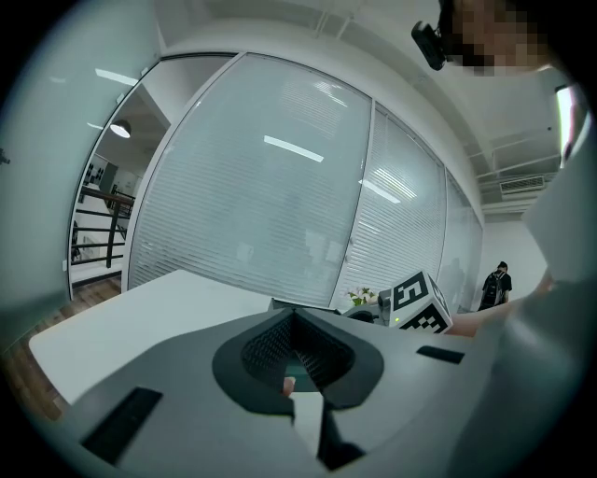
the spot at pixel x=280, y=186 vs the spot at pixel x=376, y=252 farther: the spot at pixel x=376, y=252
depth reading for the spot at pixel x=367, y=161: 78.2 cm
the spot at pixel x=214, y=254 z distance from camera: 60.0 cm
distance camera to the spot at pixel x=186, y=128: 53.8 cm
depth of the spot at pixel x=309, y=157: 70.1 cm
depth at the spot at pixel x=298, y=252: 69.2 cm
